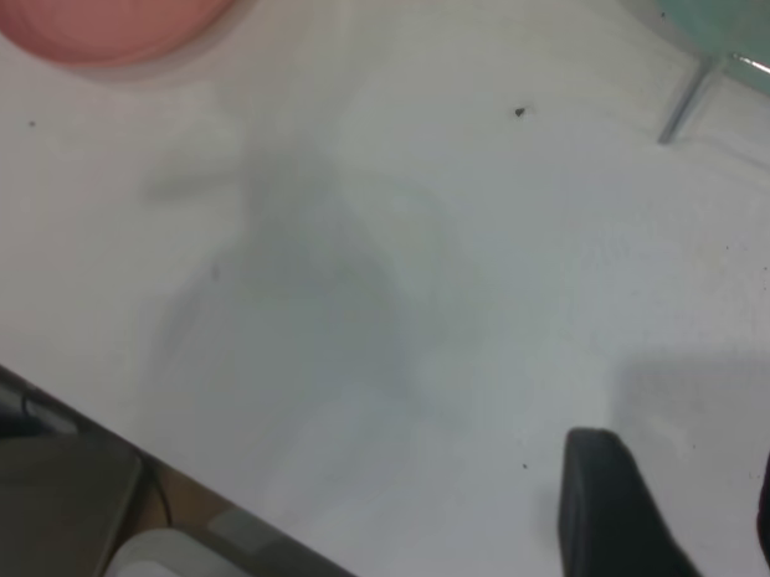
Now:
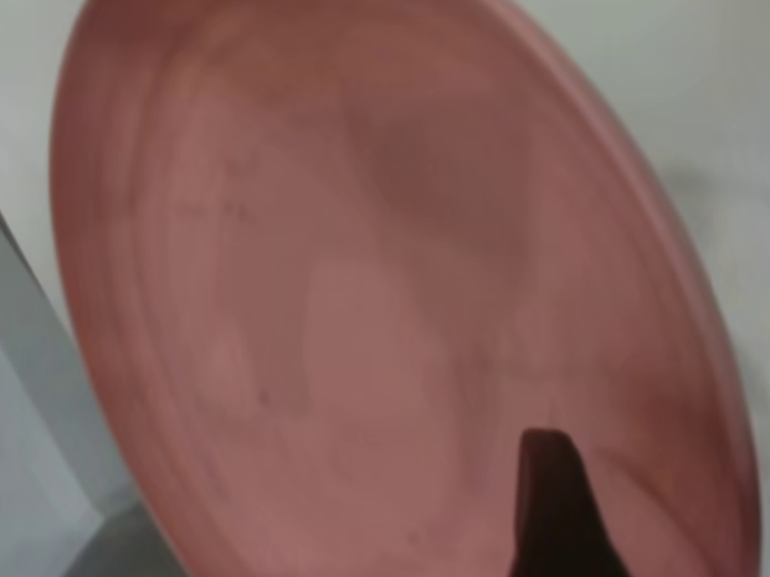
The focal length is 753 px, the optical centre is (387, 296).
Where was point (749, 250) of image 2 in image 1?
[363, 40]
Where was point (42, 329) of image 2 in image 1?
out of view
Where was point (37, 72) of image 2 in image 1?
out of view
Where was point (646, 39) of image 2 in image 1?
out of view
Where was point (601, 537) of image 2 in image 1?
on the gripper
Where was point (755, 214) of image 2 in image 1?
[361, 14]
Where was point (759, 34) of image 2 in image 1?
out of view
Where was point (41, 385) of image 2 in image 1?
out of view
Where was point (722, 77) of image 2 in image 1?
out of view
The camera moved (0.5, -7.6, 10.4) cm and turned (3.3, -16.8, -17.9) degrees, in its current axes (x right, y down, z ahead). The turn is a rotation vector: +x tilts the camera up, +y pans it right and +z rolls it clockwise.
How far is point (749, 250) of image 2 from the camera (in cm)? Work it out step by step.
Match in image 1: (363, 40)
Lens distortion: small
Without the rotation = (363, 40) rotated by (-3.3, 16.8, 17.9) degrees = (661, 116)
Disparity in y = 116 - 250 = -134 px
Pixels from centre = 116 - 296 = -180 px
Depth = (focal length * move down - pixels from centre * move ahead) / disparity = (753 * (-7.6) - (-180) * 10.4) / (-134) = (-5722.8 - (-1872)) / (-134) = -3850.8 / (-134) = 28.7 cm
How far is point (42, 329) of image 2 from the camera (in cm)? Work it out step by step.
Match in image 1: out of view, so can't triangulate
Depth: about 84.1 cm
